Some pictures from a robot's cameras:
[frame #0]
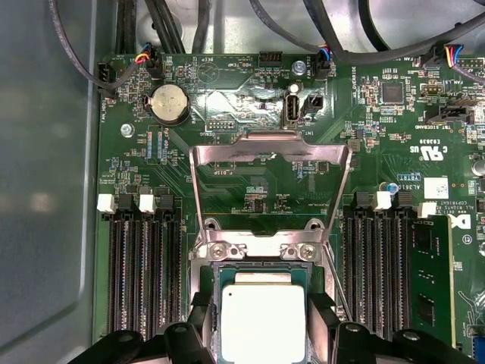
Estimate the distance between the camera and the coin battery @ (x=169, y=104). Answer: I'd estimate 16.0 centimetres.
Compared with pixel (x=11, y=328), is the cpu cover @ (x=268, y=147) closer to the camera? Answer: no
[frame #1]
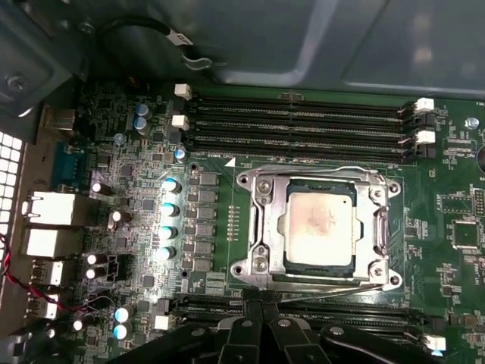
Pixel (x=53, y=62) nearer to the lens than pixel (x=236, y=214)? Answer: yes
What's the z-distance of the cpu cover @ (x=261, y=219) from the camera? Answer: That's 18.1 centimetres.
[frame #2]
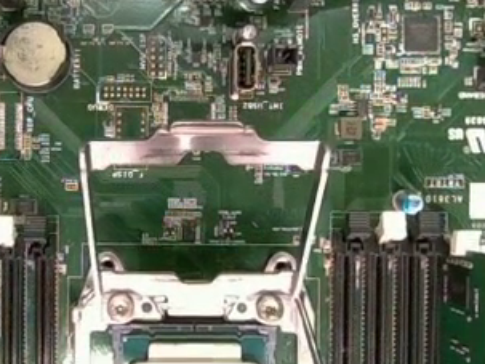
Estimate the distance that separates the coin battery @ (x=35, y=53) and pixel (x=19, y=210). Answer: They're about 5.0 centimetres apart.
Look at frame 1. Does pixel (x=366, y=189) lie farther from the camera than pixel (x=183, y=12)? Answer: yes
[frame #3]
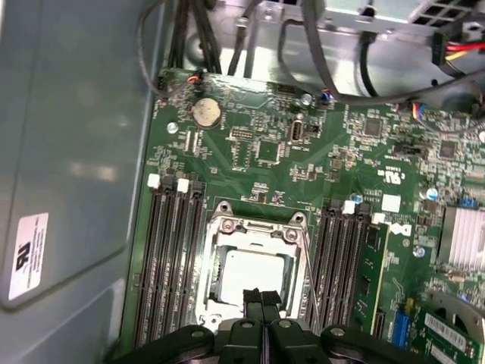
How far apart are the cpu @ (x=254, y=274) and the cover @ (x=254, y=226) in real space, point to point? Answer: It's about 3.4 centimetres.
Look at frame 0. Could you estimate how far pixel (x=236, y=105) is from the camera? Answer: I'd say 16.5 centimetres.
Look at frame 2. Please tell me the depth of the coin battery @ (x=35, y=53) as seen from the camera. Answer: It's 19.0 centimetres away.
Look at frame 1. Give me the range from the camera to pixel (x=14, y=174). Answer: Roughly 15.1 centimetres from the viewpoint.
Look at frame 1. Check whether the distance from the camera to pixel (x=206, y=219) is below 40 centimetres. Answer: yes
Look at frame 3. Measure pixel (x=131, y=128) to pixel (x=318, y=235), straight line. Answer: Roughly 15.0 centimetres.
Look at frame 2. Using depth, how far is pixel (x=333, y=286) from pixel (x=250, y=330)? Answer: I get 3.0 centimetres.
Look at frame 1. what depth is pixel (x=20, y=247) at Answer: 15.5 centimetres, roughly.
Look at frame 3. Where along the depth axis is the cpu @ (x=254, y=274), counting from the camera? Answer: The cpu @ (x=254, y=274) sits about 21.4 centimetres away.
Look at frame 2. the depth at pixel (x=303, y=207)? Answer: 20.6 centimetres, roughly.
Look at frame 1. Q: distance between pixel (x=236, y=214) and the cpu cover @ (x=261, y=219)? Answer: My estimate is 1.6 centimetres.
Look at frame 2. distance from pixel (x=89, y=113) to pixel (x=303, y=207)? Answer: ~7.4 centimetres
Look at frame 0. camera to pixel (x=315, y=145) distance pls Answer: I'd estimate 16.2 centimetres.
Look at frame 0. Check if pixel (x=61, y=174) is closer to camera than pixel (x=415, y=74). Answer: yes
